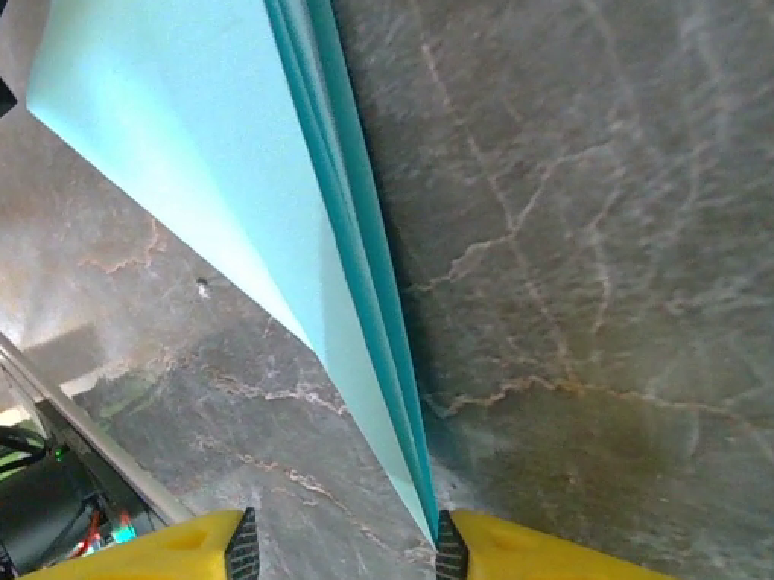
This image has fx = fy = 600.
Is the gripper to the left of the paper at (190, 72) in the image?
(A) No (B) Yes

A

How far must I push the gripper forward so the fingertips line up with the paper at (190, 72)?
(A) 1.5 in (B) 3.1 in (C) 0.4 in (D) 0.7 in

A

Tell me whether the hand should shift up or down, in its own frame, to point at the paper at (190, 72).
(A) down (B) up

B

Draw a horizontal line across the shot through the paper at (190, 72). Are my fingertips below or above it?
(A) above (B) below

B

